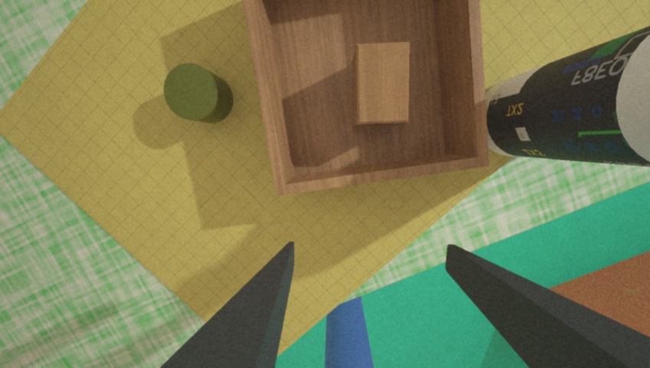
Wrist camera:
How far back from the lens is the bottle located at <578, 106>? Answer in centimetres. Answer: Somewhere near 12.8cm.
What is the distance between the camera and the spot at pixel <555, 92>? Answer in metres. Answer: Depth: 0.142m.
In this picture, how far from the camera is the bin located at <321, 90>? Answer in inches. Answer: Looks like 8.5in.
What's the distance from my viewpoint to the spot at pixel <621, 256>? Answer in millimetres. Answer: About 1078mm from the camera.
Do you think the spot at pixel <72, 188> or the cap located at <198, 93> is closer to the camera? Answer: The cap located at <198, 93>.
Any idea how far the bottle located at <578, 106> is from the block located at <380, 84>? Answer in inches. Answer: Close to 3.9in.
